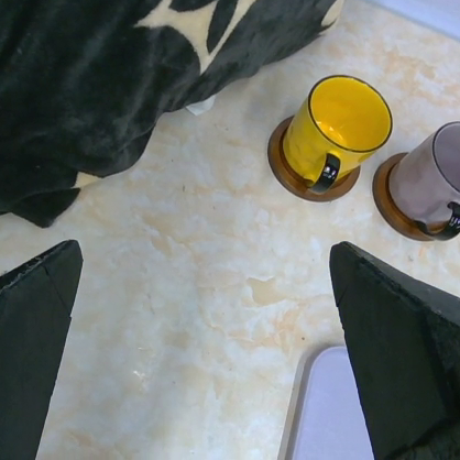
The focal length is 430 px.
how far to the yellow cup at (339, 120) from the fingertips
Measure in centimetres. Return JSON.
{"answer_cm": 38.0}

